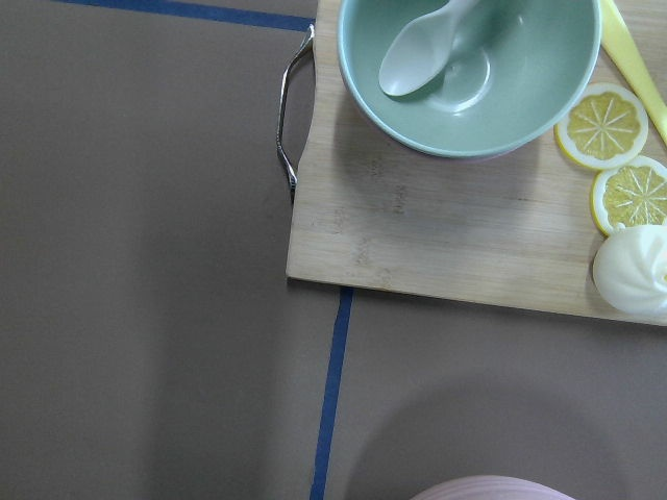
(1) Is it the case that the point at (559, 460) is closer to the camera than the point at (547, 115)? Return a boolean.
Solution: false
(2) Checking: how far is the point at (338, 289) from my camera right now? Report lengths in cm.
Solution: ~34.0 cm
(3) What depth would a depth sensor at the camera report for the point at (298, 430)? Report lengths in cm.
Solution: ~34.2 cm
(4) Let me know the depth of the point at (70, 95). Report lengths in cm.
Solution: ~34.5 cm
